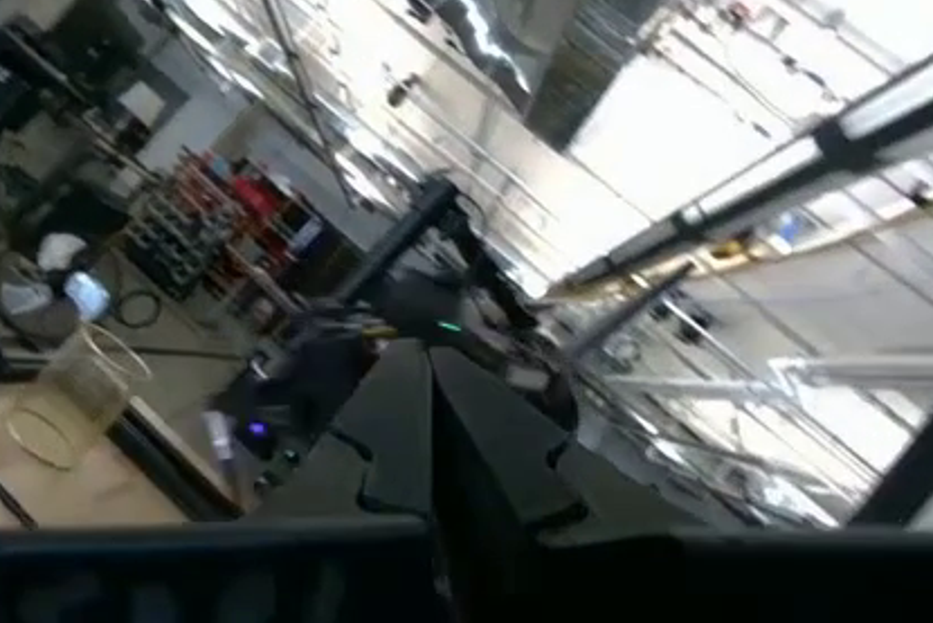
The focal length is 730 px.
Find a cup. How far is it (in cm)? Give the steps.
Location: (70, 403)
Endpoints: (43, 369), (108, 424)
Apparent span = sqrt((108 - 43)^2 + (424 - 369)^2) = 85 px
Physical span ≈ 6.9 cm
Distance from the camera = focal length * physical span / apparent span = 730 * 6.9 / 85 = 59.3 cm
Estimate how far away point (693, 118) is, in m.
2.684
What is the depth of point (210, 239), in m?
3.968
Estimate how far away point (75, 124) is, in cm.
377.8
